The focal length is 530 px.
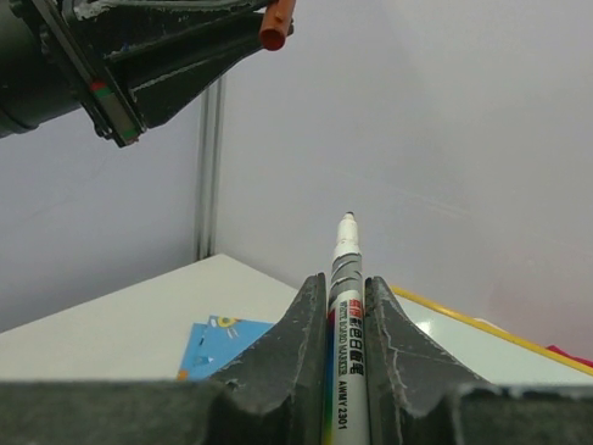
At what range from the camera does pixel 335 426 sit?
9.4cm

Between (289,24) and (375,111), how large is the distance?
0.592 m

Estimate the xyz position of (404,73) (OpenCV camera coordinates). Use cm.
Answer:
(16.0, -21.7, 75.7)

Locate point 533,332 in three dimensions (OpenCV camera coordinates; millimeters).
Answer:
(341, 157, 720)

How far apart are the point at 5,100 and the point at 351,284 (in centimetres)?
19.5

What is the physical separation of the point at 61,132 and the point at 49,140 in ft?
0.068

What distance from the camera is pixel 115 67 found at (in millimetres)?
232

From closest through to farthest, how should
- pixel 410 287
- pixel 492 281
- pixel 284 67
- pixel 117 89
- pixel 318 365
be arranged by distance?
pixel 318 365, pixel 117 89, pixel 492 281, pixel 410 287, pixel 284 67

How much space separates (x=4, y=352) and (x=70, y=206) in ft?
0.756

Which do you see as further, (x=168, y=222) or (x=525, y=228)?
(x=168, y=222)

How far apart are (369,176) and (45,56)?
64.2cm

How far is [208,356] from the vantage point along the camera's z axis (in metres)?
0.748

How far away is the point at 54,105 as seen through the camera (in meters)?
0.260

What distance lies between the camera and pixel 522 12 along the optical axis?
640 mm

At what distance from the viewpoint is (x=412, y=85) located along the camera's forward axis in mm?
754

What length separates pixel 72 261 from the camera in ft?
2.883

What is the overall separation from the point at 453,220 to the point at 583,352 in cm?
25.7

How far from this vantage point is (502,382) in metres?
0.399

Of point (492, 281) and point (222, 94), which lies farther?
point (222, 94)

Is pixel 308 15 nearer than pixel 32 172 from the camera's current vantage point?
No

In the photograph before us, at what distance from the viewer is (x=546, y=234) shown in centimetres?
68.2

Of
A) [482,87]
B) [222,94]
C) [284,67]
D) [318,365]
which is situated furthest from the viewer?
[222,94]

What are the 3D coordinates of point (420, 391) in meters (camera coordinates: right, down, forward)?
(0.017, 0.023, 0.070)
